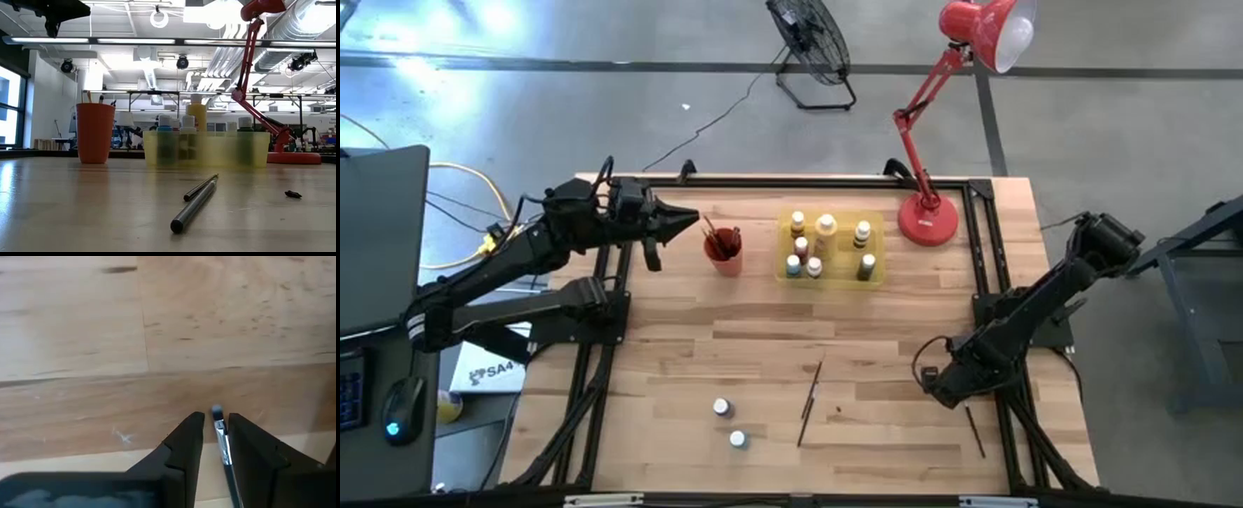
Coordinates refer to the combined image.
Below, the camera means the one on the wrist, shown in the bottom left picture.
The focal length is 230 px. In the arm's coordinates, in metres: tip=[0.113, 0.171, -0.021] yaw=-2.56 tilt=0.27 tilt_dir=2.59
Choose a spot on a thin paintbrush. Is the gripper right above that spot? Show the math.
Thin paintbrush: at (218, 431)
Where the gripper would land: (217, 420)
Gap right in the image ~ -0.002 m
Gap up in the image ~ 0.001 m
Image right, in the arm's axes = (cos(yaw), sin(yaw)) = (cos(-2.56), sin(-2.56)) = (-0.836, -0.549)
Image up, in the arm's axes = (-sin(yaw), cos(yaw)) = (0.549, -0.836)
Move = gap right * image right + gap up * image up = -0.002 * (-0.836, -0.549) + 0.001 * (0.549, -0.836) = (0.002, 0.000) m
New position = tip + move = (0.113, 0.171) + (0.002, 0.000) = (0.115, 0.171) m
Distance to move = sqrt(0.002**2 + 0.000**2) = 0.002 m
Lined up (within 0.02 m)? 0.002 < 0.02, so yes
